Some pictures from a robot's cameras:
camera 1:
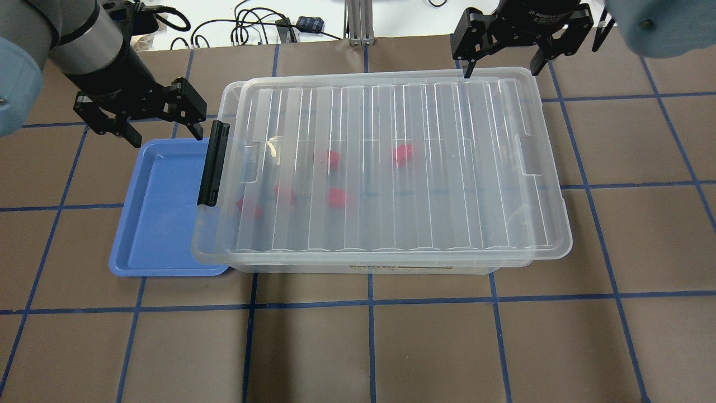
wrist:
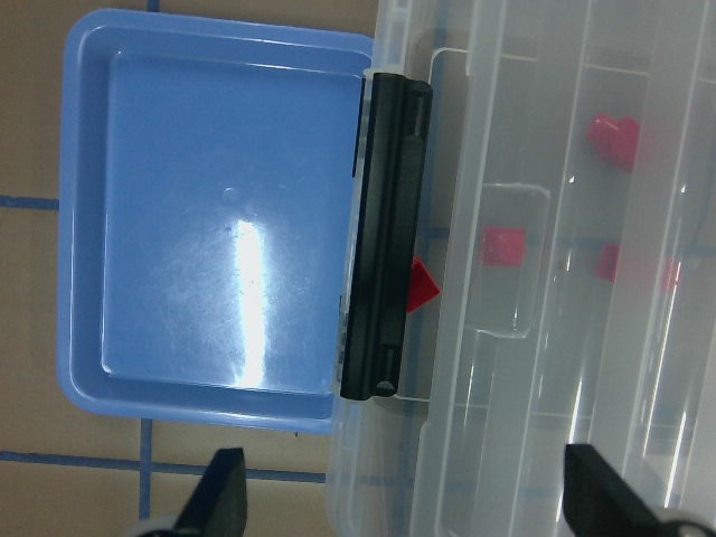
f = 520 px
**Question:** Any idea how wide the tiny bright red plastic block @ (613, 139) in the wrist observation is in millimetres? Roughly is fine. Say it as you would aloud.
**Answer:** Forty-one millimetres.

